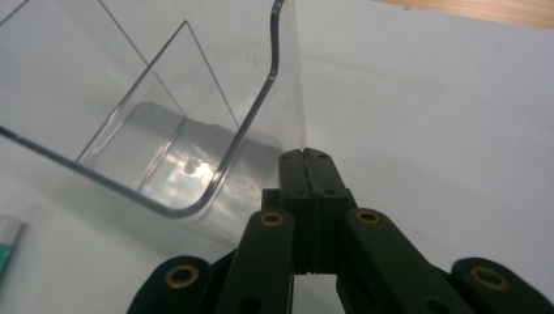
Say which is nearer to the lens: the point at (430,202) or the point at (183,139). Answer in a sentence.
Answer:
Of the point at (430,202) and the point at (183,139), the shallower in depth is the point at (430,202).
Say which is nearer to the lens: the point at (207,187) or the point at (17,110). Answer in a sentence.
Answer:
Of the point at (207,187) and the point at (17,110), the shallower in depth is the point at (207,187).
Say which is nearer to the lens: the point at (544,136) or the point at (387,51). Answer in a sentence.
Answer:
Of the point at (544,136) and the point at (387,51), the shallower in depth is the point at (544,136).
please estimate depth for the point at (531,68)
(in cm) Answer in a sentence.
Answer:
The point at (531,68) appears at a camera distance of 16.1 cm.
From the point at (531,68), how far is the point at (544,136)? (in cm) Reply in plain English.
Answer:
Straight-line distance, the point at (531,68) to the point at (544,136): 4.6 cm.
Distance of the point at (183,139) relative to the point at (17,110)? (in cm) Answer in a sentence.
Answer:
The vector from the point at (17,110) to the point at (183,139) has a length of 14.0 cm.
